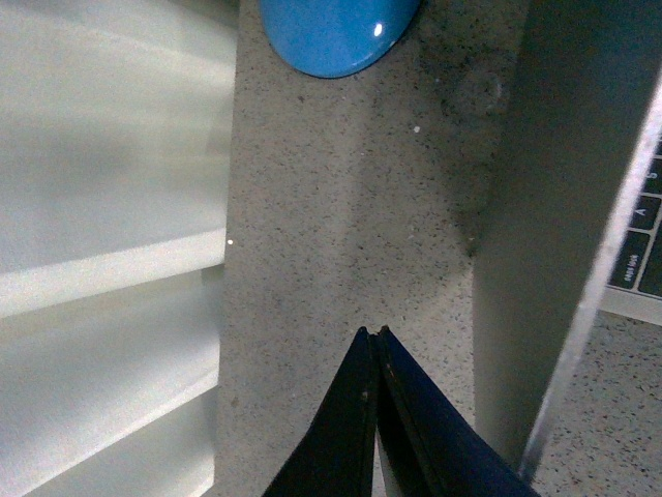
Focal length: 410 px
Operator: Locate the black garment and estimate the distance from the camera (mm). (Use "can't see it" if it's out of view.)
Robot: can't see it
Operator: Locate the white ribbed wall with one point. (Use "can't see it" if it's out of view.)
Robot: [103, 206]
